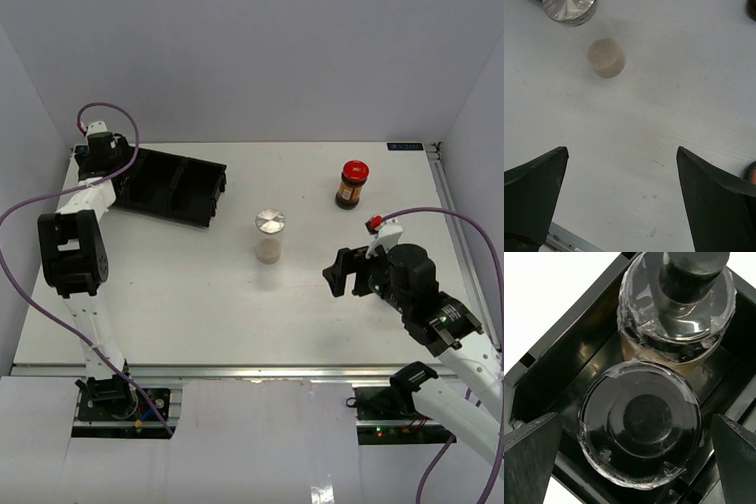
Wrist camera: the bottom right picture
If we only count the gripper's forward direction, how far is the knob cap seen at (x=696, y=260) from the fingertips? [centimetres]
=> 1.9 centimetres in the pointing direction.
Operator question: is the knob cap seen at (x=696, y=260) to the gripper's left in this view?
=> No
